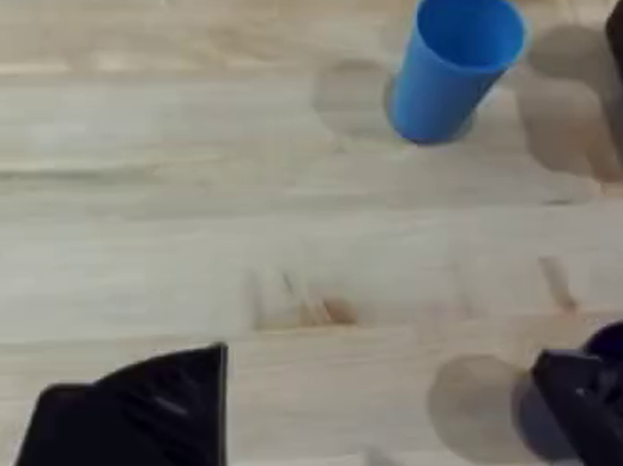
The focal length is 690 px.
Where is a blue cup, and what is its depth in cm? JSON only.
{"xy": [469, 33], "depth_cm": 50.4}
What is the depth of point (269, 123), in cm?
54.9
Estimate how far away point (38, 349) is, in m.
0.474
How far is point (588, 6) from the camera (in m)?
0.610
